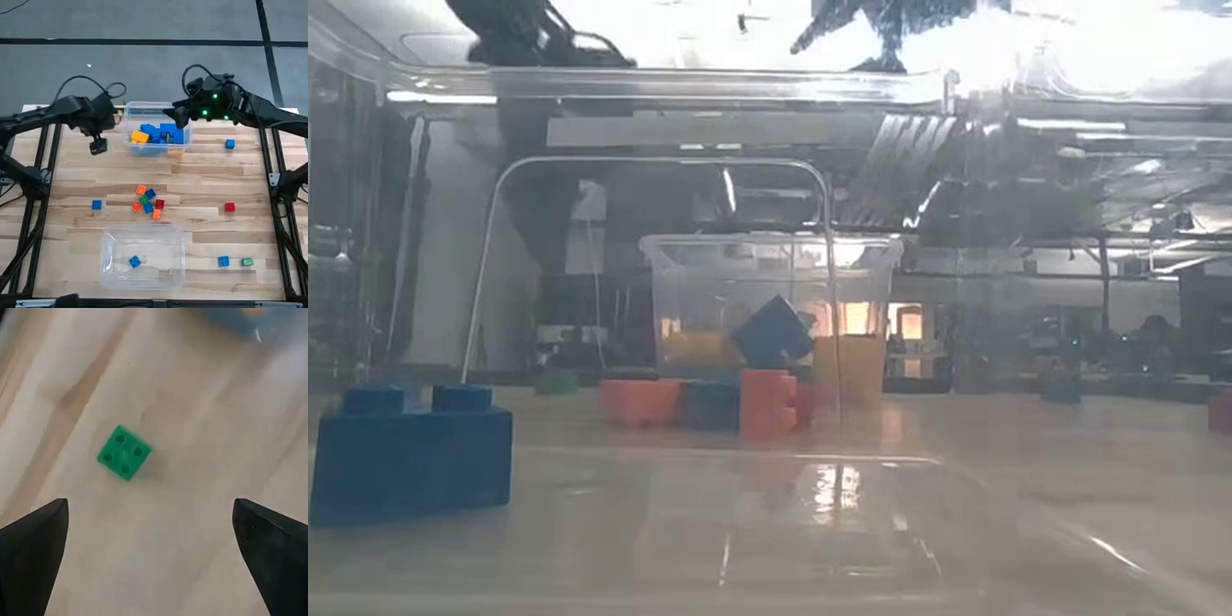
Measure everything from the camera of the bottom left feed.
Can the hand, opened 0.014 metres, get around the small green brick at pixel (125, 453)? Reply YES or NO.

NO

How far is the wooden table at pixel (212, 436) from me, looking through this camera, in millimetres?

In this image, the depth of the wooden table at pixel (212, 436) is roughly 220 millimetres.

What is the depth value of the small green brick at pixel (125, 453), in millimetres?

The distance between the lens and the small green brick at pixel (125, 453) is 212 millimetres.

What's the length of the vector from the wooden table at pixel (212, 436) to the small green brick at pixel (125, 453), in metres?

The small green brick at pixel (125, 453) lies at a distance from the wooden table at pixel (212, 436) of about 0.071 metres.

